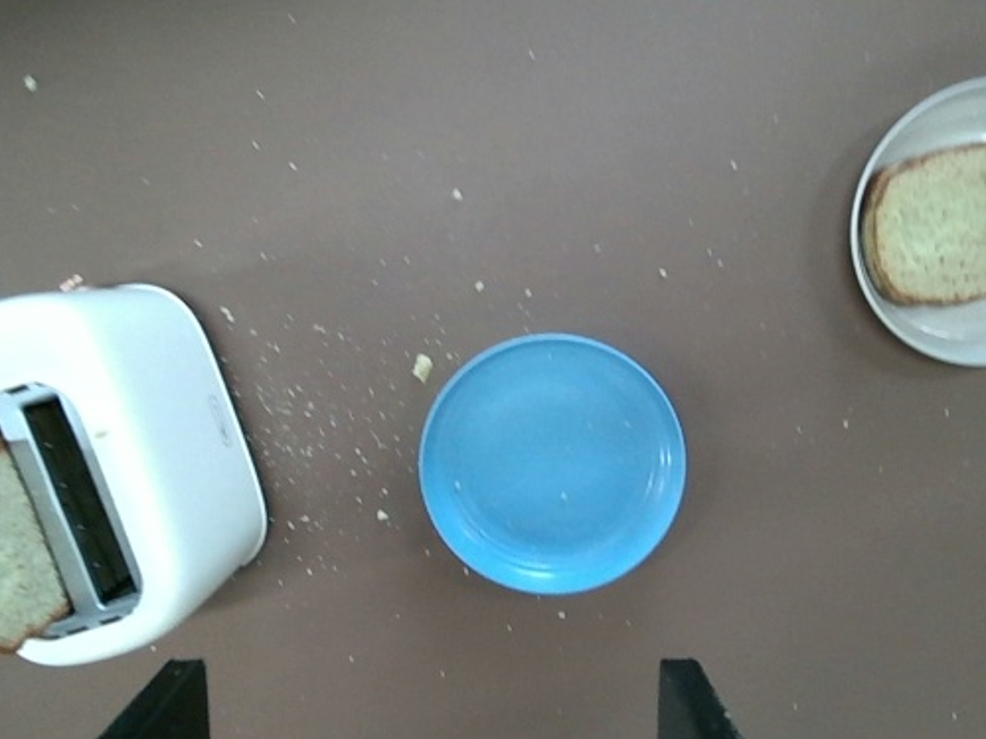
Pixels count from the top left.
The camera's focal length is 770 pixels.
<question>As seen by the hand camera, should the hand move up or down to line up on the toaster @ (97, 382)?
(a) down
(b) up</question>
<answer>b</answer>
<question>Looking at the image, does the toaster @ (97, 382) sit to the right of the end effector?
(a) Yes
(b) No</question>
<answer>b</answer>
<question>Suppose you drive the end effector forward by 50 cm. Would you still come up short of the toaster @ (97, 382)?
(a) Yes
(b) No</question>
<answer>b</answer>
